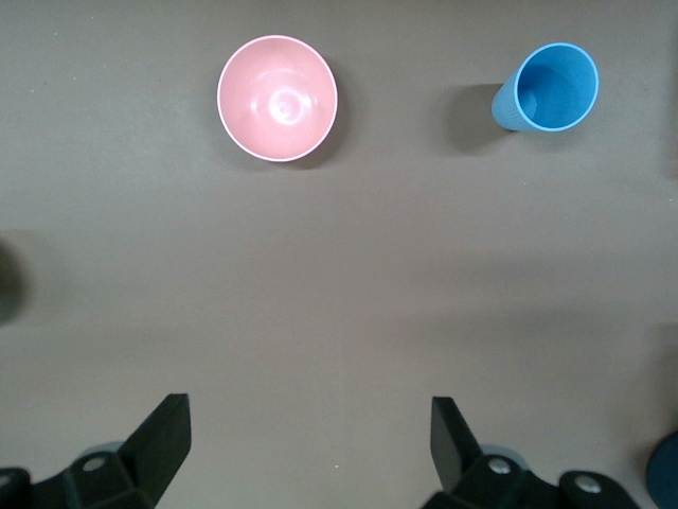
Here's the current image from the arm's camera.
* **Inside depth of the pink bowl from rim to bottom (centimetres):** 4.4 cm
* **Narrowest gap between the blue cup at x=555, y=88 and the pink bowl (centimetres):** 17.5 cm
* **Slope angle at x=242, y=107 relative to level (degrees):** 46°
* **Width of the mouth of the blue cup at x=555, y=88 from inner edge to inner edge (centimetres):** 7.6 cm
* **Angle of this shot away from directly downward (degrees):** 10°
